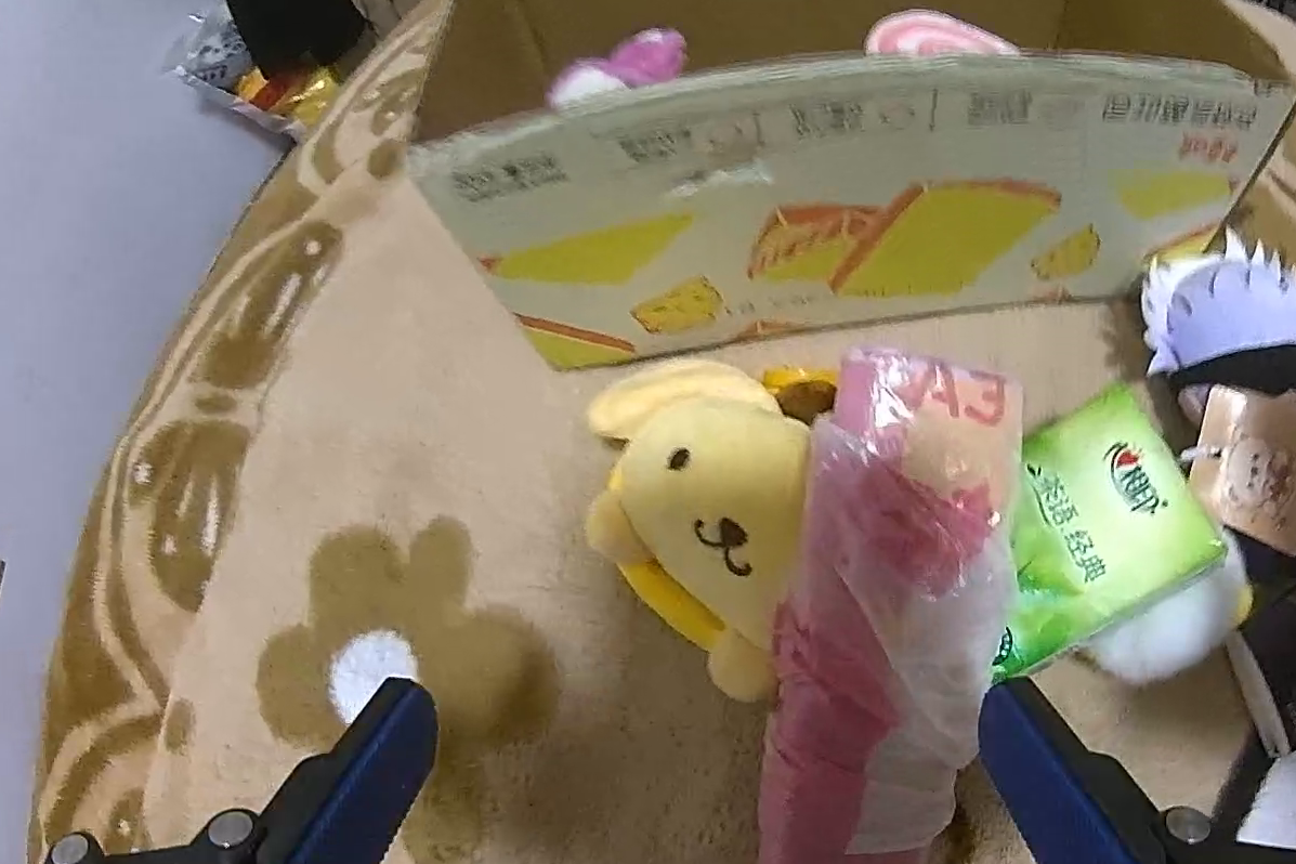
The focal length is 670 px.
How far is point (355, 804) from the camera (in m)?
0.074
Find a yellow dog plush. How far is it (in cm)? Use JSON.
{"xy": [696, 513], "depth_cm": 16.5}
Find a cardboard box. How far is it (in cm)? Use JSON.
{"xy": [804, 181], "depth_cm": 14.9}
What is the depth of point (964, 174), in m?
0.148
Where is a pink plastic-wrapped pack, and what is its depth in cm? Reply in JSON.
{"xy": [901, 597], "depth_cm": 13.0}
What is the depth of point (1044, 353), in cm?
20.5
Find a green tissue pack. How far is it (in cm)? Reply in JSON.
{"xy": [1111, 527], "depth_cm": 13.6}
